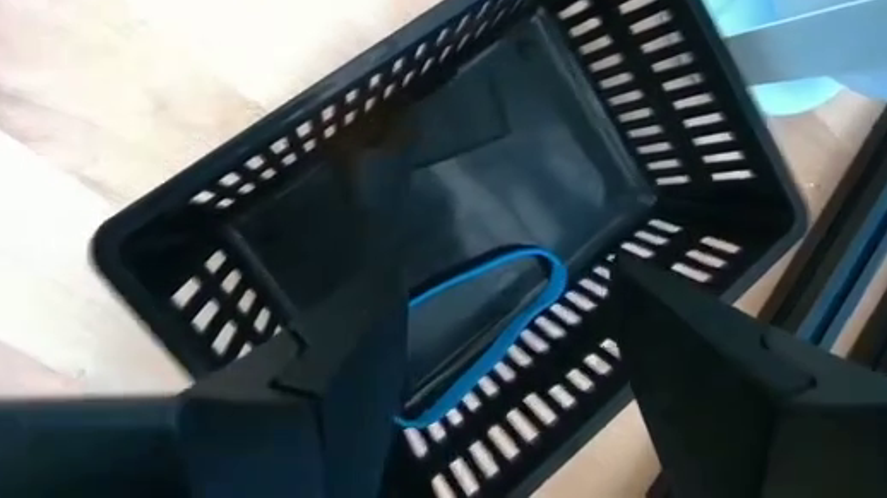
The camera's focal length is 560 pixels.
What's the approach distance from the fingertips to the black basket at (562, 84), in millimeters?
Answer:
approx. 100 mm
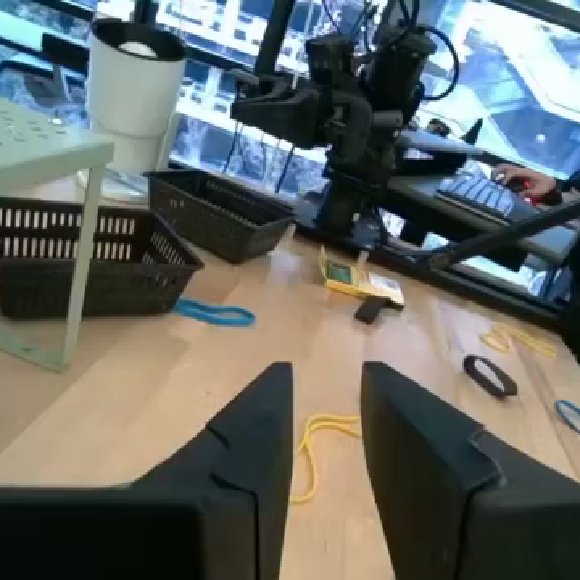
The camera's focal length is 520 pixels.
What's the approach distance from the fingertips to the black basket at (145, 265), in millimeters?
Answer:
approx. 280 mm
